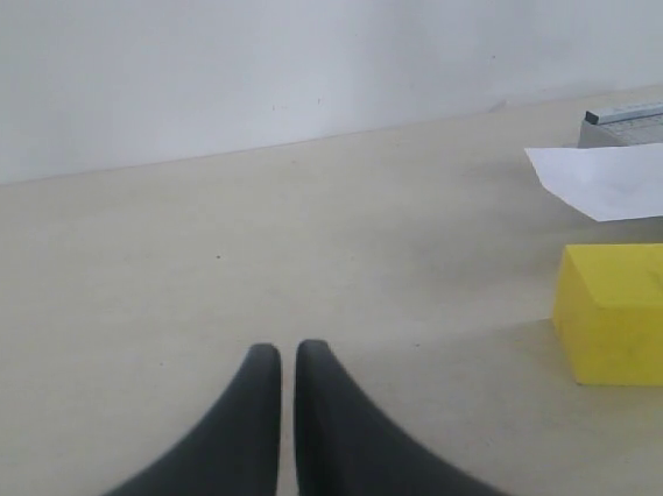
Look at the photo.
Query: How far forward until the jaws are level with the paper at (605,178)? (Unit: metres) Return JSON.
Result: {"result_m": 0.351}
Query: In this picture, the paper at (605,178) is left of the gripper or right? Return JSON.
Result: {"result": "right"}
